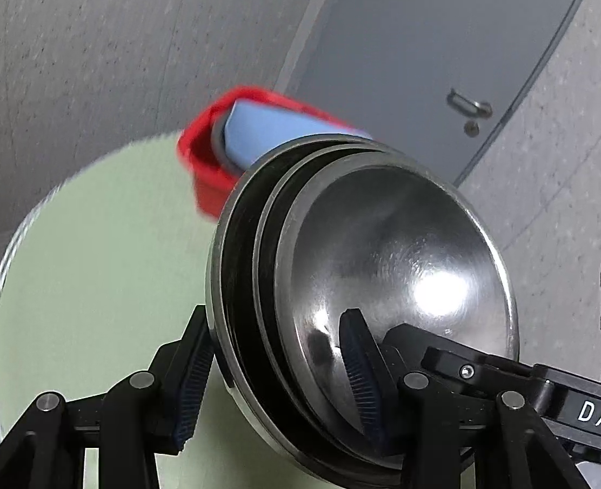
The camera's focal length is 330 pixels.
Which object lies further away from the lens, point <499, 185> or point <311, 218>? Point <499, 185>.
I'm trying to figure out how much farther back point <482, 265> is than point <464, 411>. Any idea? Answer in cm. A rough figure will do. Around 10 centimetres.
Tell me by how much point <55, 24> is farther from the camera than point <192, 456>. Answer in cm. A rough figure will do. Around 36 centimetres.
Quick sanity check: point <332, 285> more than 25 centimetres out from the camera? Return a boolean. False
